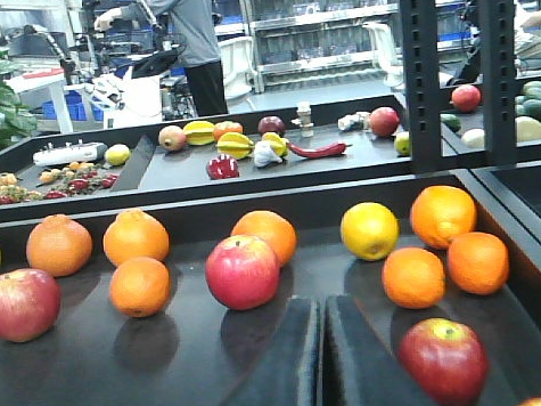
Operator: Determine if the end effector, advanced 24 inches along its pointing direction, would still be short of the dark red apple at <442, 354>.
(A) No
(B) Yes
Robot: (A)
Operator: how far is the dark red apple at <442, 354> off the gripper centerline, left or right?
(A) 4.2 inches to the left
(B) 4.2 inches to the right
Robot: (B)
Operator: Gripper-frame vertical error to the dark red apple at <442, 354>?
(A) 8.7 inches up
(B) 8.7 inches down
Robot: (B)
